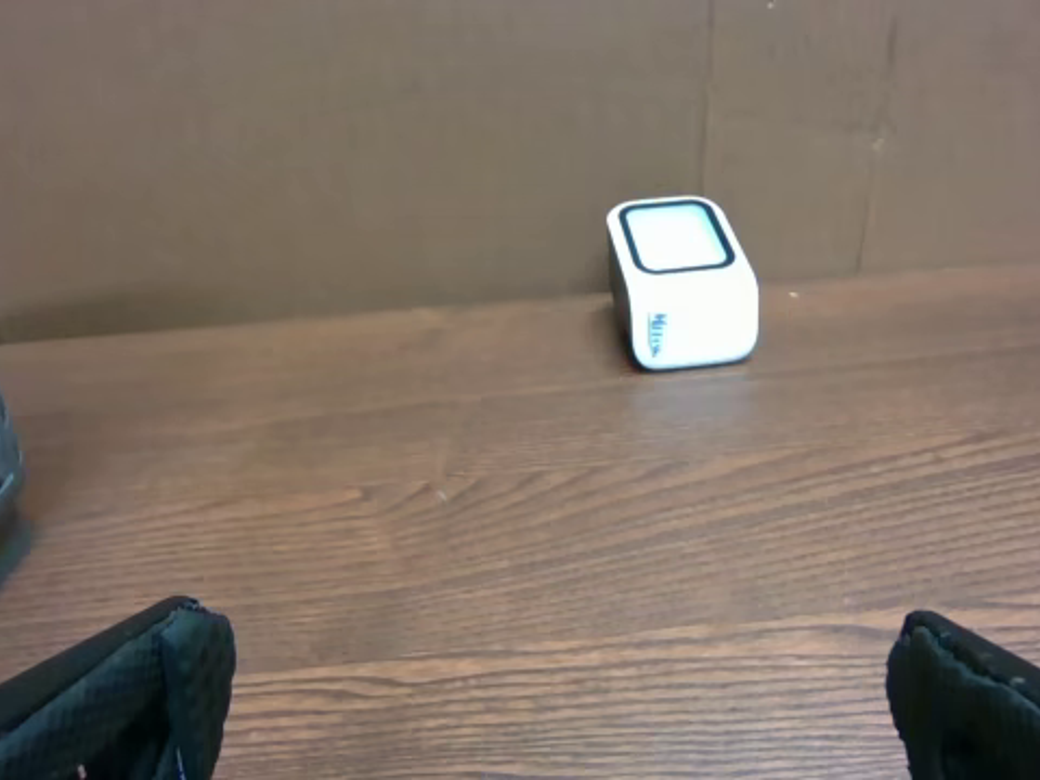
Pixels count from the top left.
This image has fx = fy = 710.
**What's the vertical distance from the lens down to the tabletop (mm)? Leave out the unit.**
246

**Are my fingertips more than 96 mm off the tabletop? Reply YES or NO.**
YES

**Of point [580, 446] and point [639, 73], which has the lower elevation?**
point [580, 446]

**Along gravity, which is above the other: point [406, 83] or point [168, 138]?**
point [406, 83]

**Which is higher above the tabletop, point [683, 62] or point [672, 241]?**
point [683, 62]

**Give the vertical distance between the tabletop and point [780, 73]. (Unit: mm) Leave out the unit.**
170

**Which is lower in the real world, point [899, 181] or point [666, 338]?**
point [666, 338]

